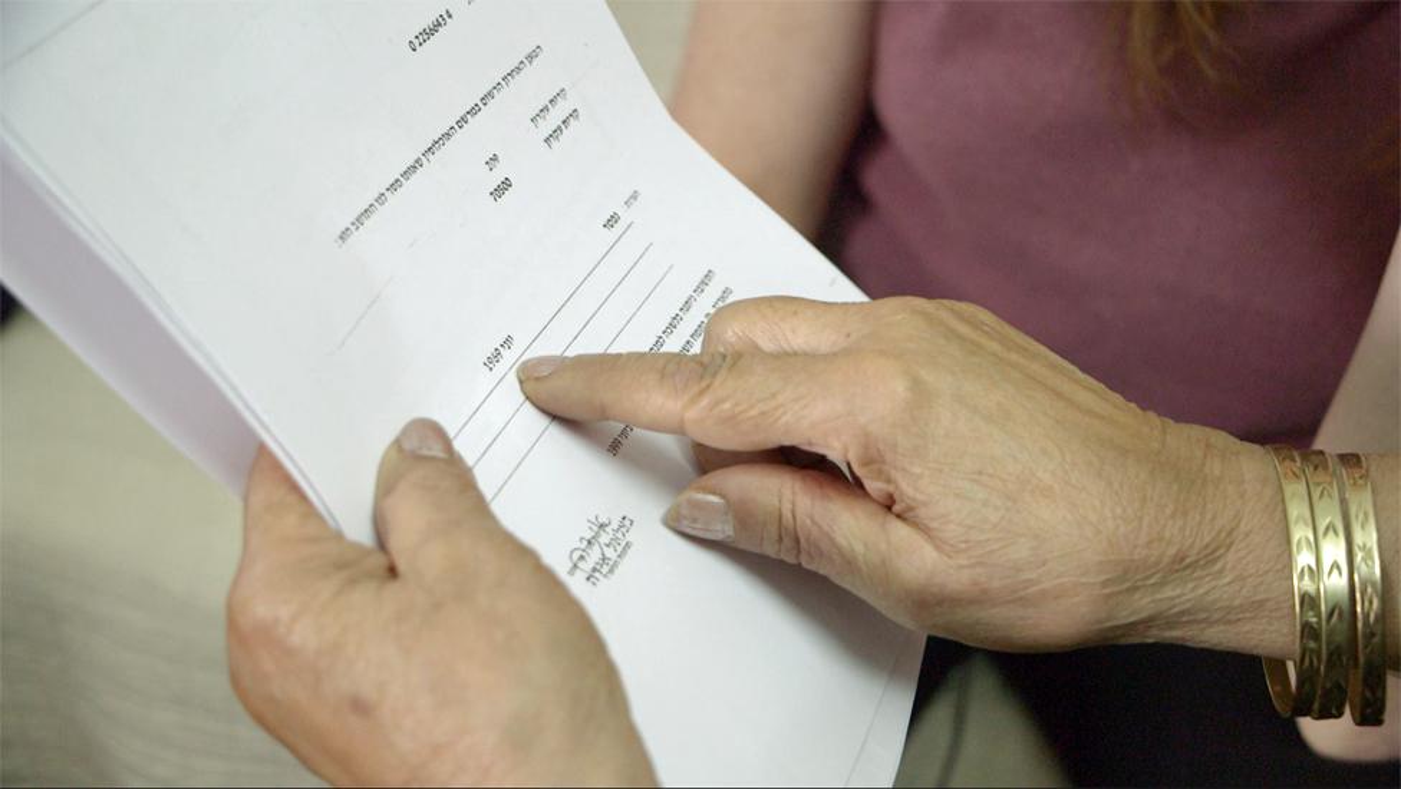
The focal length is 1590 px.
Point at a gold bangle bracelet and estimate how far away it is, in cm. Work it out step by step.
Location: (1364, 596)
Endpoints: (1355, 455), (1373, 725)
Span in the image = √((1373 − 1355)² + (725 − 455)²) = 271 px
True span ≈ 6.5 cm
Distance from the camera = focal length × true span / span in the image = 1590 × 6.5 / 271 = 38.1 cm
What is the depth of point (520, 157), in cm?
37.8
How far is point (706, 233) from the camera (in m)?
0.41
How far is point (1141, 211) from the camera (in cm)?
48.6
